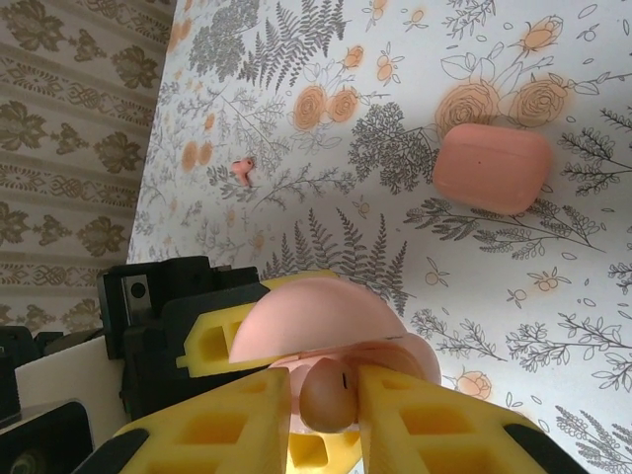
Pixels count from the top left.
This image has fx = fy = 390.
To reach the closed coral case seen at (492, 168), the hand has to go right.
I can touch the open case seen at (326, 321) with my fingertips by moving 0.000 metres right, 0.020 metres up and 0.002 metres back.
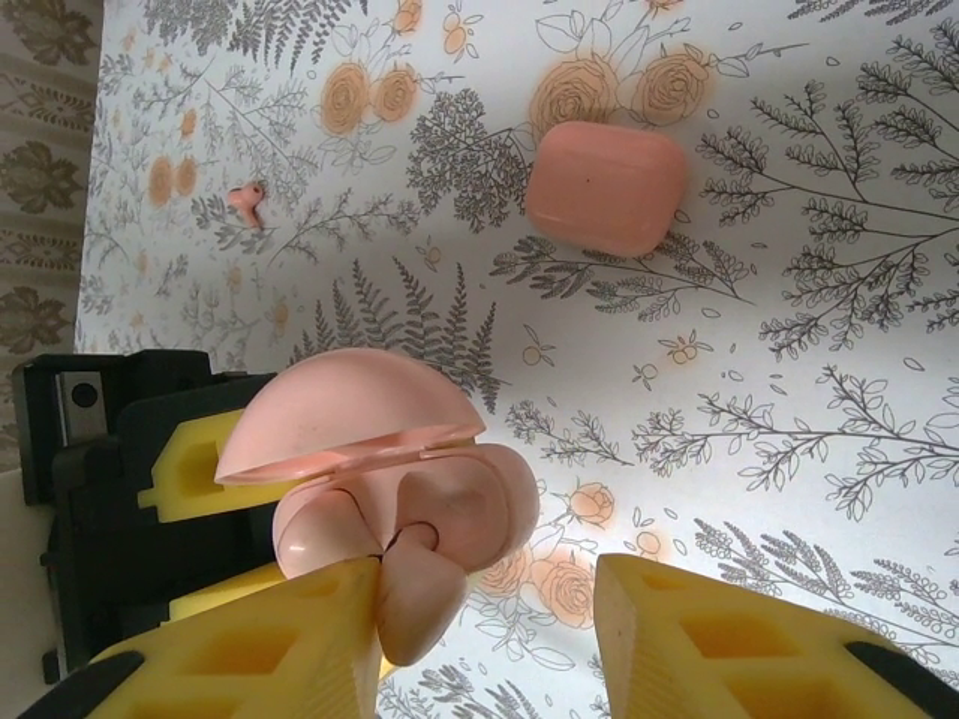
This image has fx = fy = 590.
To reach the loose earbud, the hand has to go left.
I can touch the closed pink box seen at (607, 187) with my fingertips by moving 0.044 metres right, 0.039 metres up and 0.145 metres forward.
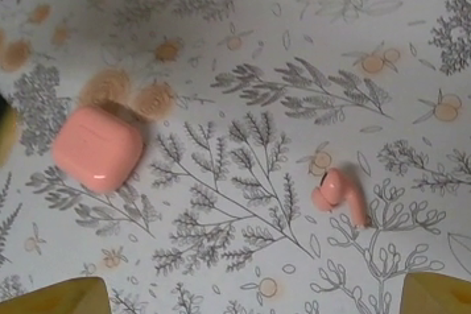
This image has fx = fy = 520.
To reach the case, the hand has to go left.
